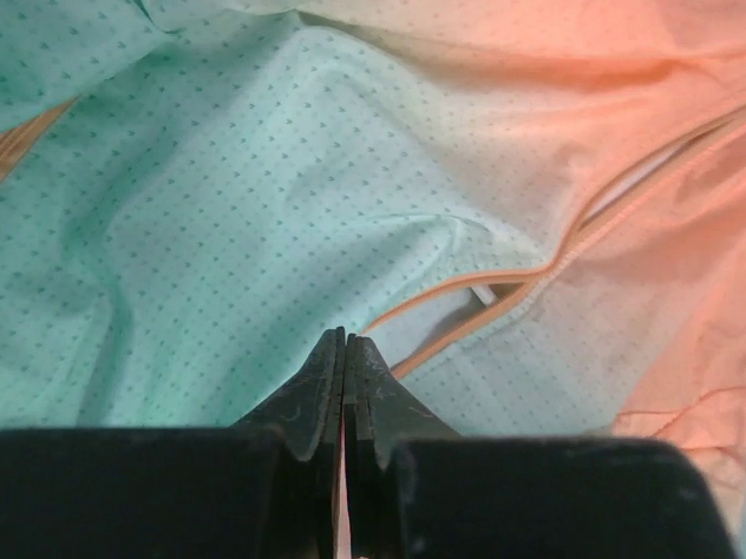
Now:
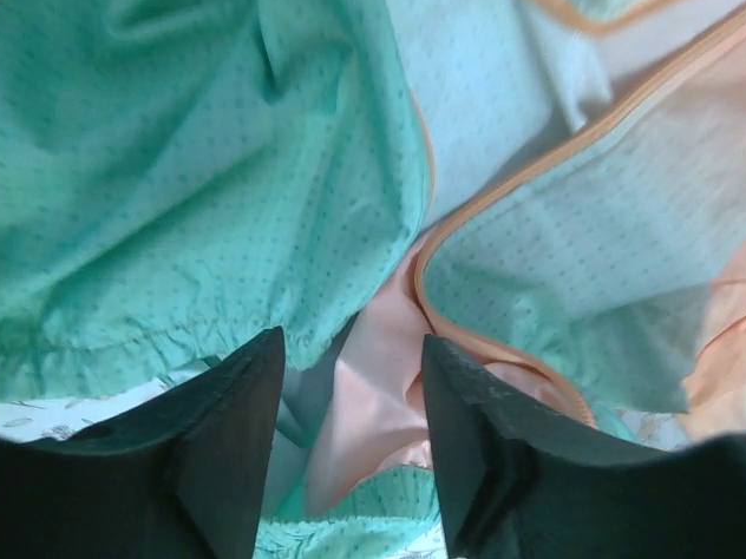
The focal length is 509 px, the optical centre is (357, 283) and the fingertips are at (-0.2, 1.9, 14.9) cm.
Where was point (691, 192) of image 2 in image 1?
[588, 350]
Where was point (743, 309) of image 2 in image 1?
[640, 435]
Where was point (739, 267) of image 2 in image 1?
[634, 400]
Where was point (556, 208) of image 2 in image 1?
[481, 363]
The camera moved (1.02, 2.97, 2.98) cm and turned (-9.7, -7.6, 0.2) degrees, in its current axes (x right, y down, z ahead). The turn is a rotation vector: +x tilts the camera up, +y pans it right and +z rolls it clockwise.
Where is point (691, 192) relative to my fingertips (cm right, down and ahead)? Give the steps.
In image 1: (588, 350)
Lens distortion: small
Without the rotation = (588, 350) rotated by (9.7, 7.6, -0.2) degrees = (673, 264)
Disparity in y = 264 - 192 = 72 px
Pixels from centre = 264 - 283 = -19 px
Depth = (focal length * move down - pixels from centre * move ahead) / disparity = (509 * 2.97 - (-19) * 2.98) / 72 = (1511.73 - (-56.62)) / 72 = 1568.35 / 72 = 21.8 cm
Right of the camera ≈ 14.5 cm
Down from the camera ≈ -4.0 cm
Offset = (right, down, depth) - fingertips = (14.5, -4.0, 21.8) - (-0.2, 1.9, 14.9) = (14.7, -5.9, 6.9) cm
Between the fingers? no
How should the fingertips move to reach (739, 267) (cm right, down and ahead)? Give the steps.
In image 1: (634, 400)
Lens distortion: small
Without the rotation = (634, 400) rotated by (9.7, 7.6, -0.2) degrees = (721, 317)
Disparity in y = 317 - 267 = 50 px
Pixels from centre = 317 - 283 = 34 px
Depth = (focal length * move down - pixels from centre * move ahead) / disparity = (509 * 2.97 - 34 * 2.98) / 50 = (1511.73 - 101.32) / 50 = 1410.41 / 50 = 28.2 cm
Right of the camera ≈ 21.4 cm
Down from the camera ≈ -0.9 cm
Offset = (right, down, depth) - fingertips = (21.4, -0.9, 28.2) - (-0.2, 1.9, 14.9) = (21.6, -2.8, 13.3) cm
Between the fingers? no
